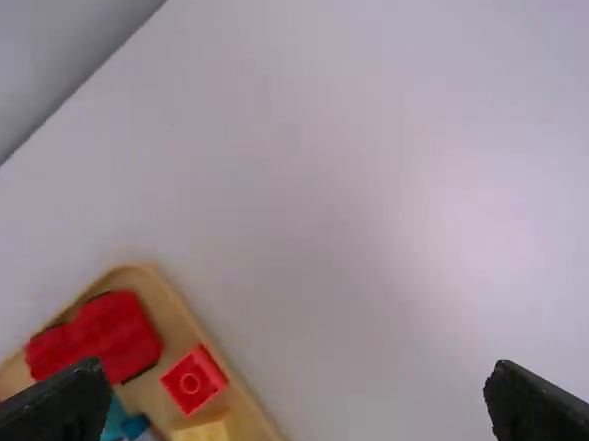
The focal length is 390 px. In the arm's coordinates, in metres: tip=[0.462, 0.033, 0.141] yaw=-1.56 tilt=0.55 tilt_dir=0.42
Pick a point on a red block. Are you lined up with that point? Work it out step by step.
Red block: pixel (193, 381)
Where the gripper would land: (357, 302)
Error right in the image ≈ -0.106 m
Error up in the image ≈ -0.051 m
Image right, in the arm's axes = (cos(yaw), sin(yaw)) = (cos(-1.56), sin(-1.56)) = (0.011, -1.000)
Image up, in the arm's axes = (-sin(yaw), cos(yaw)) = (1.000, 0.011)
Move = error right × image right + error up × image up = -0.106 × (0.011, -1.000) + (-0.051) × (1.000, 0.011) = (-0.052, 0.105) m
Goal = tip + move = (0.462, 0.033) + (-0.052, 0.105) = (0.410, 0.138) m
Length of the move = √((-0.052)² + 0.105²) = 0.117 m
Lined up (within 0.02 m)? 0.117 ≥ 0.02, so no
